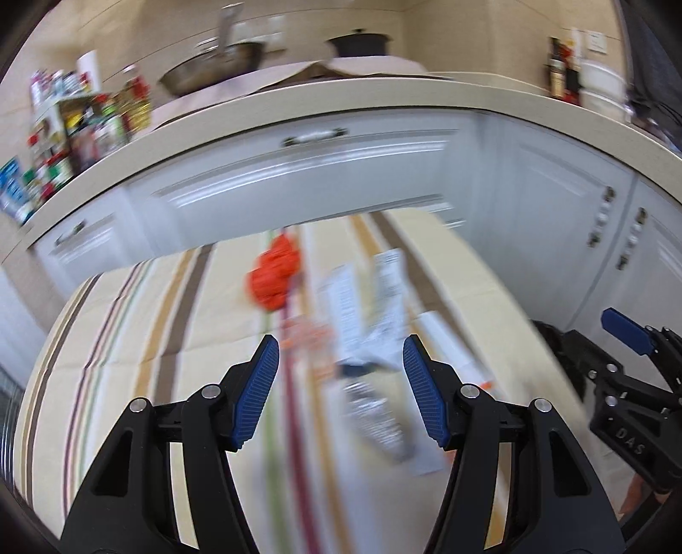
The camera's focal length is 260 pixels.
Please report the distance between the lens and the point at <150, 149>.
338 millimetres.

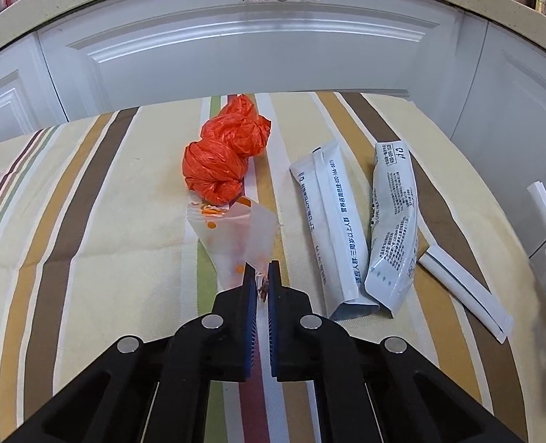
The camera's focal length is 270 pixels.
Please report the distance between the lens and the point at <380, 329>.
133 millimetres.

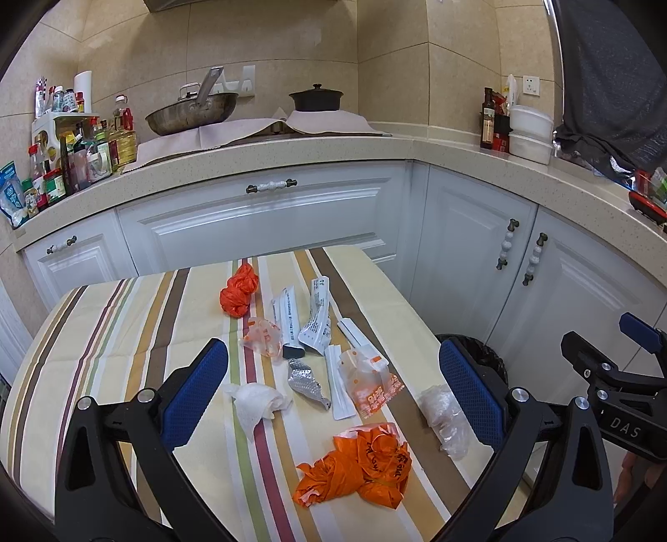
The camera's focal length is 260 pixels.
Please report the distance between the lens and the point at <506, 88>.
659 millimetres.

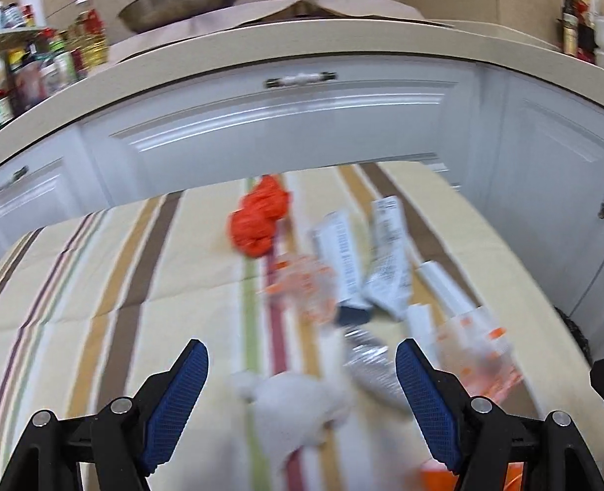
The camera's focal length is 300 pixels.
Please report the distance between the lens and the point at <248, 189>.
403 millimetres.

